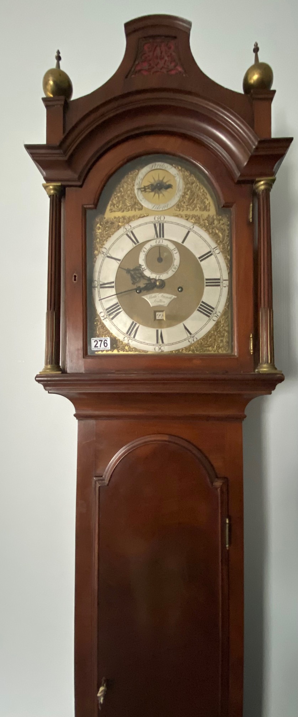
Of the finial spire near (258, 74) and the fluted column near (264, 279), the bigger one in real life is the fluted column.
Straight-line distance, the minute hand near (127, 290) to the fluted column near (264, 279): one foot.
Relative to the camera, the fluted column near (264, 279) sits at a depth of four feet.
